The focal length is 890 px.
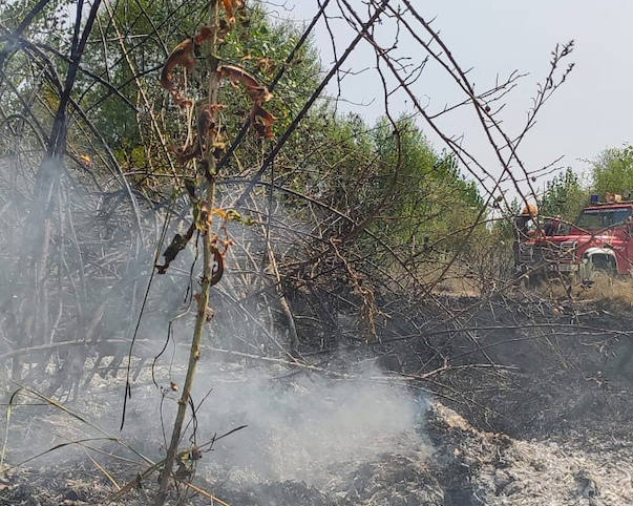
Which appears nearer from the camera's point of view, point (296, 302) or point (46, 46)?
point (46, 46)

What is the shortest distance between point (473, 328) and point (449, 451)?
94cm

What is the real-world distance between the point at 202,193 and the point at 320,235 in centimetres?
61

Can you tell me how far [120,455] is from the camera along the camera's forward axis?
3.30 metres

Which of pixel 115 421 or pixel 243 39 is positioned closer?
pixel 243 39

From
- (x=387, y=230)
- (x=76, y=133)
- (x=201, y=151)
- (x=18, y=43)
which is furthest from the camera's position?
(x=387, y=230)

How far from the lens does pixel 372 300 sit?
4.02 metres

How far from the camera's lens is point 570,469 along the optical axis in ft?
11.0

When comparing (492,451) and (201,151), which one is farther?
(492,451)

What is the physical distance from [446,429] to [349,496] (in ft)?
2.07

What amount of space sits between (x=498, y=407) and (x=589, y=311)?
3327 millimetres

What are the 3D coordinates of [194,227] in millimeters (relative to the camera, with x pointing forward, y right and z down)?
(1682, -233, -48)

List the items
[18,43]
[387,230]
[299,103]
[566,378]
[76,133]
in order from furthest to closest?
1. [299,103]
2. [387,230]
3. [566,378]
4. [76,133]
5. [18,43]

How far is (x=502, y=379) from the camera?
16.8ft

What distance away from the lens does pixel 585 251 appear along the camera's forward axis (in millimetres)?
4935

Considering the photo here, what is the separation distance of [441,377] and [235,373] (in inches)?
51.4

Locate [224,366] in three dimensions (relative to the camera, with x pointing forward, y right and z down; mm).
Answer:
(4002, -423, 517)

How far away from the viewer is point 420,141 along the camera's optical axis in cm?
1419

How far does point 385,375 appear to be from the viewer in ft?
13.7

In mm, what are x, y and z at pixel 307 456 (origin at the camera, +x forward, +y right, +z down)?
(3415, -41, 781)

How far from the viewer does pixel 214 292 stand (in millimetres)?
3962

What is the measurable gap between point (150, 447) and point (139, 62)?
6.89 feet

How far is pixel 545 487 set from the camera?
127 inches
